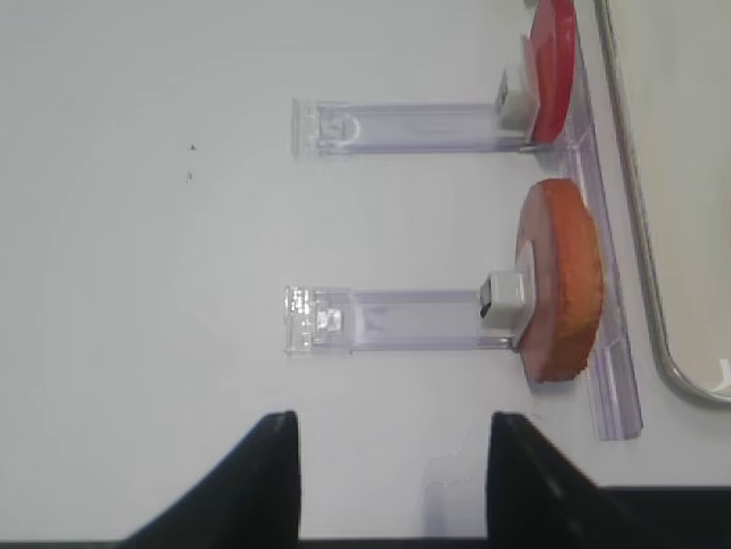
- would 16 cm of forward travel leave the gripper short of the tomato slice
(yes/no)
- Yes.
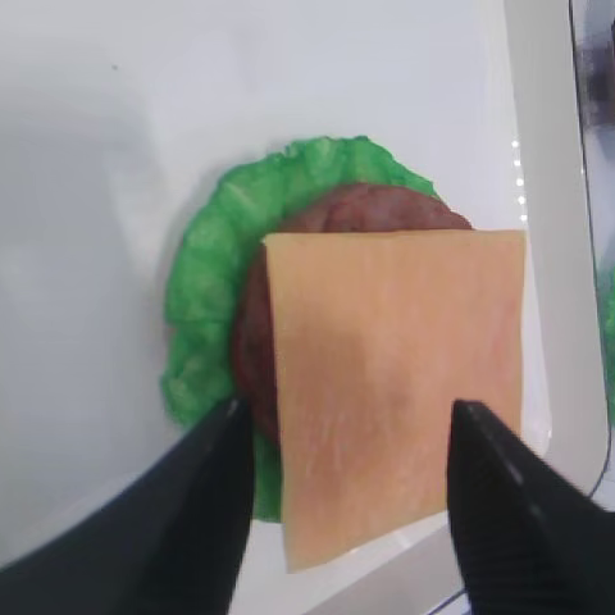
- would 3 cm of forward travel leave the gripper short of the cheese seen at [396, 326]
(yes/no)
- Yes.
